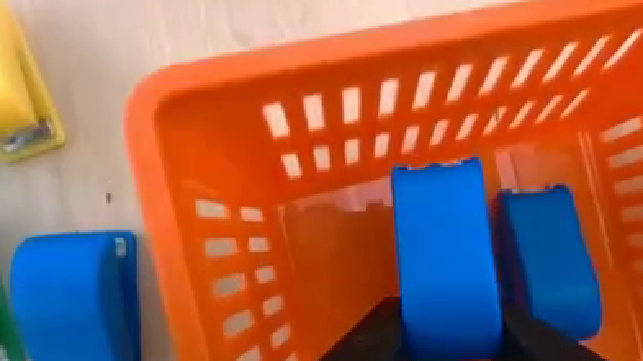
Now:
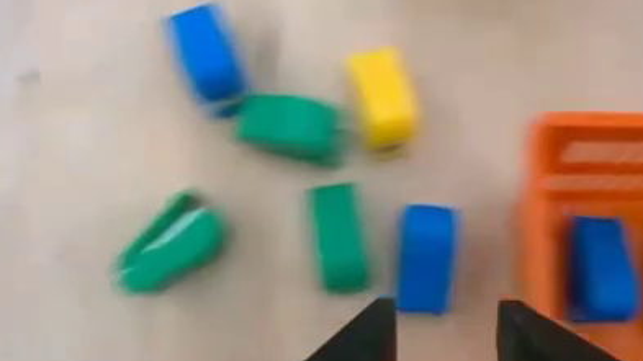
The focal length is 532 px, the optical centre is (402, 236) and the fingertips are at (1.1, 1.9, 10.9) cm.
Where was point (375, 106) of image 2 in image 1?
out of view
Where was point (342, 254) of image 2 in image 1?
out of view
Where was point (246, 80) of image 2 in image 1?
out of view
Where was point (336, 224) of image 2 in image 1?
out of view
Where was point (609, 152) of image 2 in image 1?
[348, 104]
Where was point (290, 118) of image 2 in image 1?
out of view
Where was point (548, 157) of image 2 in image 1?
[194, 143]
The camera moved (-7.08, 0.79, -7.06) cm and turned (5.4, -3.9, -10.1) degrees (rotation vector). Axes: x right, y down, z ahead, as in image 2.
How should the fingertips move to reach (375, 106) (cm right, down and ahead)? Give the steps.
In image 1: out of view, so can't triangulate
Depth by eye ≈ 18.3 cm
Right of the camera = (x - centre x) · depth / focal length = (375 - 402) · 18.3 / 532 = -0.9 cm
Down from the camera = (y - centre y) · depth / focal length = (106 - 236) · 18.3 / 532 = -4.5 cm
Offset = (right, down, depth) - fingertips = (-0.9, -4.5, 18.3) - (1.1, 1.9, 10.9) = (-2.0, -6.4, 7.4) cm
Is that point where the fingertips would close? no
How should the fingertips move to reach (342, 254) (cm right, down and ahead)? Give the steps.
In image 1: out of view, so can't triangulate
Depth by eye ≈ 17.6 cm
Right of the camera = (x - centre x) · depth / focal length = (342 - 402) · 17.6 / 532 = -2.0 cm
Down from the camera = (y - centre y) · depth / focal length = (254 - 236) · 17.6 / 532 = 0.6 cm
Offset = (right, down, depth) - fingertips = (-2.0, 0.6, 17.6) - (1.1, 1.9, 10.9) = (-3.1, -1.3, 6.7) cm
Is that point where the fingertips would close? no
